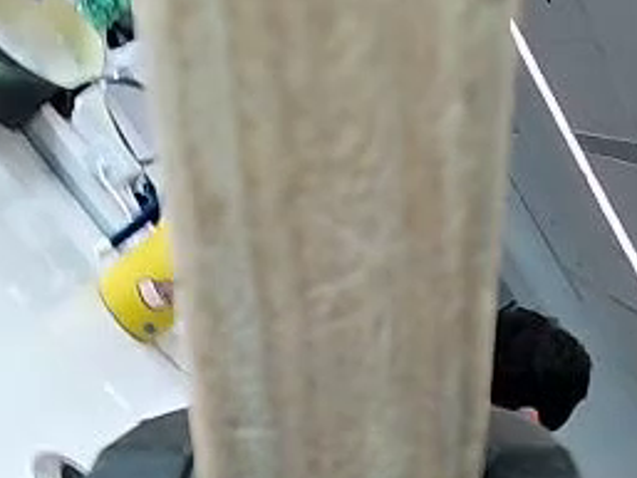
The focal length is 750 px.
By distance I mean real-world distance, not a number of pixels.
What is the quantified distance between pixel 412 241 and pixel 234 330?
1.6 centimetres

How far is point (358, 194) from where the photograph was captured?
2.27 inches

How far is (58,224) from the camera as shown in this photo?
650 millimetres

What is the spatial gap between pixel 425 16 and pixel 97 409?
44.9cm

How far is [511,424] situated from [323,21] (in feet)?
0.148

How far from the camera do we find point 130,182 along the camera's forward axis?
0.802 m

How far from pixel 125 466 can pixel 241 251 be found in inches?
1.08

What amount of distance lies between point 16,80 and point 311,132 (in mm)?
749

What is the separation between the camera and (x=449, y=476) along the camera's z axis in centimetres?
6.0

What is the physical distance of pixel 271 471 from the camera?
60mm

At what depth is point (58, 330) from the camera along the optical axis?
0.493 meters

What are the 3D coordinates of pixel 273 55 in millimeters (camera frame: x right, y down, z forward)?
(-3, -13, 56)

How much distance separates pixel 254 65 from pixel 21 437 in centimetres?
35.4

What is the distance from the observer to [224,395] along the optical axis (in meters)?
0.059

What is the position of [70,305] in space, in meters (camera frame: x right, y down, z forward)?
(-0.181, 0.050, 0.549)

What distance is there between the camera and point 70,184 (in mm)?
754

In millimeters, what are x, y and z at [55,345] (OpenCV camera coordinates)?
(-168, 69, 477)

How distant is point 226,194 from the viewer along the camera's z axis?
57 mm
